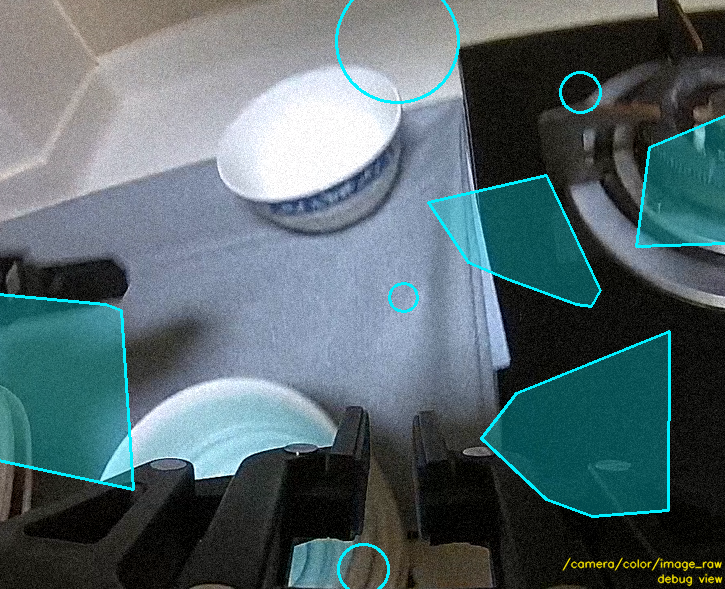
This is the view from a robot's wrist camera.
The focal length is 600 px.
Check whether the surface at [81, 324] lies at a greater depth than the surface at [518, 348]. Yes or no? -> Yes.
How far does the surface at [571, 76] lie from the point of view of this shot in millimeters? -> 401
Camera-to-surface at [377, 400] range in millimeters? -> 309
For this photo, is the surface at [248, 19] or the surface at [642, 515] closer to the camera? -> surface at [642, 515]
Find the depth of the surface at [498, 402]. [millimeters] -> 282
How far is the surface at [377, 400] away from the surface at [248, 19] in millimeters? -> 401
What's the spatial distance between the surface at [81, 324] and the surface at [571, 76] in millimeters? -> 402
